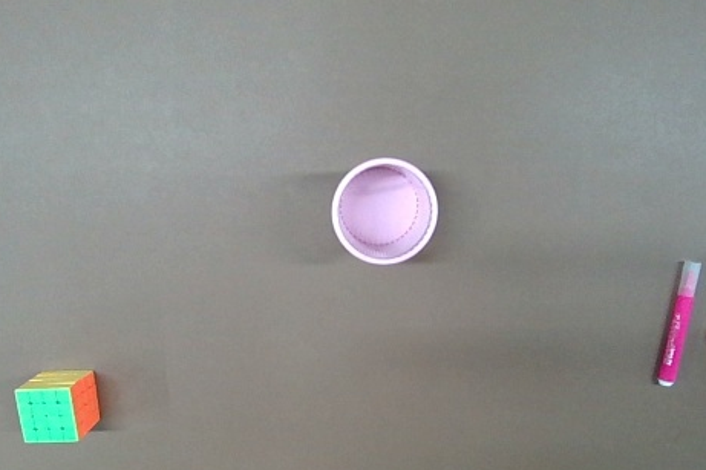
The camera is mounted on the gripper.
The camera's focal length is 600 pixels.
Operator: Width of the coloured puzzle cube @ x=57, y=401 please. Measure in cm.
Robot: 8 cm
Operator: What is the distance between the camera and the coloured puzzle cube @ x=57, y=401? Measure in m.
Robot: 0.60 m
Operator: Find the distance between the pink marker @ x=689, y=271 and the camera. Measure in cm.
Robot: 60 cm
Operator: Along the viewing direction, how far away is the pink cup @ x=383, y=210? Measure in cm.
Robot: 59 cm
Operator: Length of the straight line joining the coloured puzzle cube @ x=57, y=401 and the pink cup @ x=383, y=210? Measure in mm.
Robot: 382 mm
